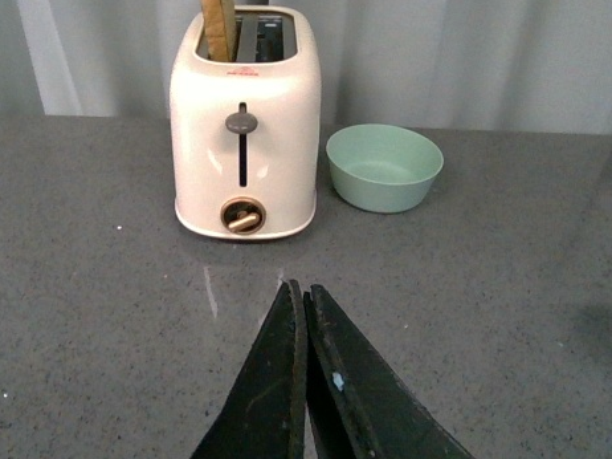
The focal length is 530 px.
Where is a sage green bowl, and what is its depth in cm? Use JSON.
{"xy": [383, 167], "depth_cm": 60.5}
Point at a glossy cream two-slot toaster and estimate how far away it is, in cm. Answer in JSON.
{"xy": [245, 130], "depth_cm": 39.2}
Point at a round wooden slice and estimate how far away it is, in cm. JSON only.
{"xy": [215, 1], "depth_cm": 44.8}
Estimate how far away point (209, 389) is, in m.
0.367
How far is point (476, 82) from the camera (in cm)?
67.2
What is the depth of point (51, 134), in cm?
68.7
